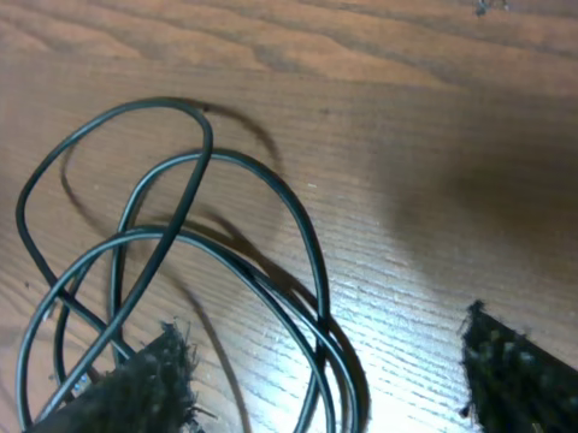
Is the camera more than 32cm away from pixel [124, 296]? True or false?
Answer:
false
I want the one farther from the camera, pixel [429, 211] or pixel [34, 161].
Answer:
pixel [34, 161]
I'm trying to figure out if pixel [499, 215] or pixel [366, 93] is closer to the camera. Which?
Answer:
pixel [499, 215]
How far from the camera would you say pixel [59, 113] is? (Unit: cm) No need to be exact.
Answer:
27
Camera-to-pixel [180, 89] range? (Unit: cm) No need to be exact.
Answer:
22
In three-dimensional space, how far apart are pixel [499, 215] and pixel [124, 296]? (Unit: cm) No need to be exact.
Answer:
20
